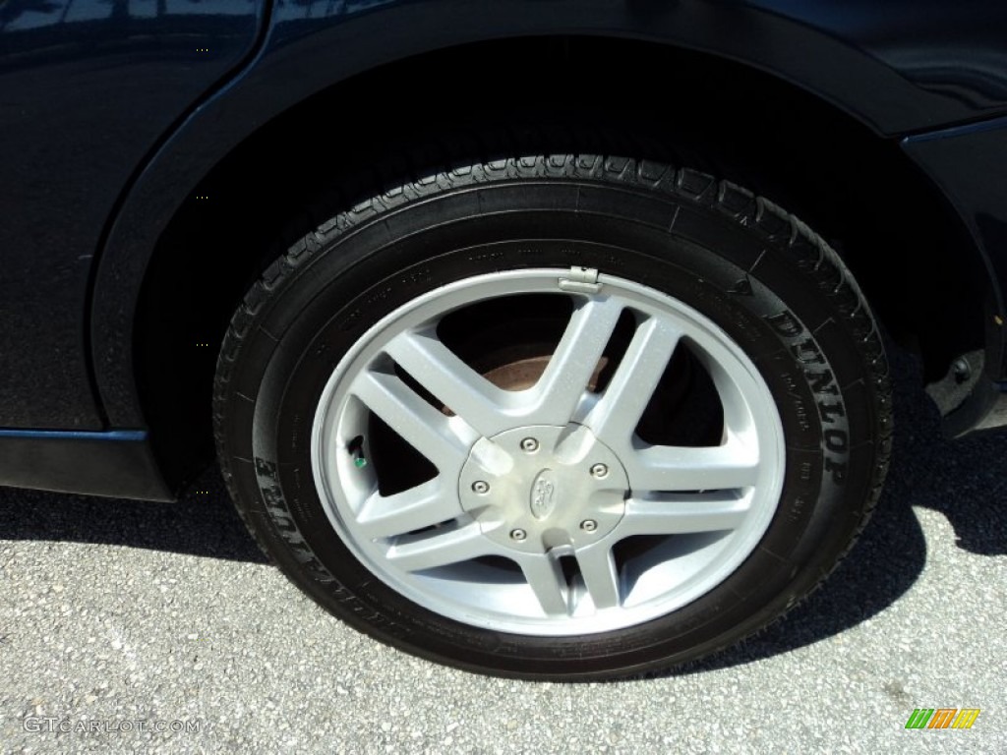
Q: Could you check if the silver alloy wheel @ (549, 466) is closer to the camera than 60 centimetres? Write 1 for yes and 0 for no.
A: 0
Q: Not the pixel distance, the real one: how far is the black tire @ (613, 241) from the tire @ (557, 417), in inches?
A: Around 6.8 inches.
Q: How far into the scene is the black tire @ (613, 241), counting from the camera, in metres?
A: Close to 1.166 metres.
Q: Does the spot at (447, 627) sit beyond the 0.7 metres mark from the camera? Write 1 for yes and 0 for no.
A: 1
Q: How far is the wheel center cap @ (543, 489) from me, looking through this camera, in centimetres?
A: Estimated at 128.1 centimetres.
